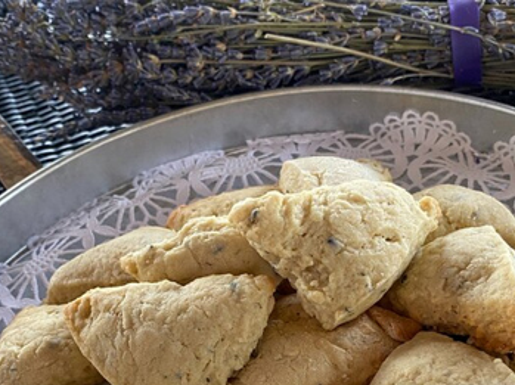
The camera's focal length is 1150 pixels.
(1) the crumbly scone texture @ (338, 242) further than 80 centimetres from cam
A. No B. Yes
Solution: A.
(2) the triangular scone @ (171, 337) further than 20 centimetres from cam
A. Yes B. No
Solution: A.
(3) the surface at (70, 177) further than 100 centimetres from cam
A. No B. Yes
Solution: A.
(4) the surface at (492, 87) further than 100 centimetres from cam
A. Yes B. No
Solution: B.
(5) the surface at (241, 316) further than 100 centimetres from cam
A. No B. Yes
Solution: A.
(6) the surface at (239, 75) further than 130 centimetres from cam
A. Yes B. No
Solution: B.
